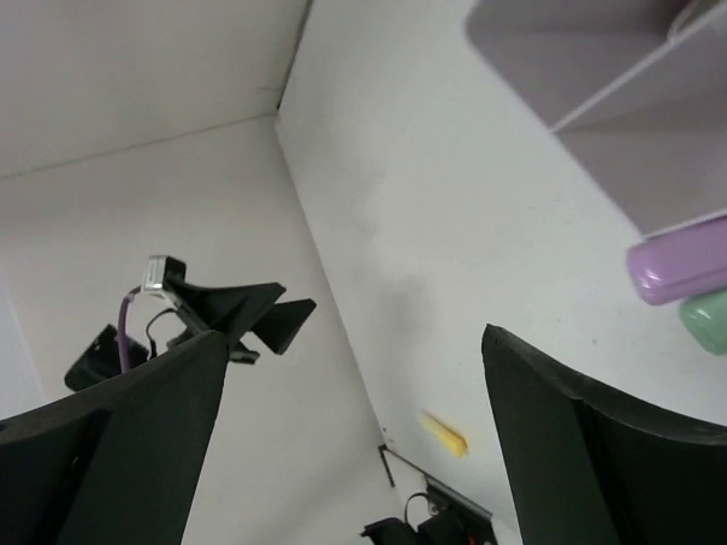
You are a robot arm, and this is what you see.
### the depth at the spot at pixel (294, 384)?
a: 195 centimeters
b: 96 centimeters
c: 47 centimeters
b

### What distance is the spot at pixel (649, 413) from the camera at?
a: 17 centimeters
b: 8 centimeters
b

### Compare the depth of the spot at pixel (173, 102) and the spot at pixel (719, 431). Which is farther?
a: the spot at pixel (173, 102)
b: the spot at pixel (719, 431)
a

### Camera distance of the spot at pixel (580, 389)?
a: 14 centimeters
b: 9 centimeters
b

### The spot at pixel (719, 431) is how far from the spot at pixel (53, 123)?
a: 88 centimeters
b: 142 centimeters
a

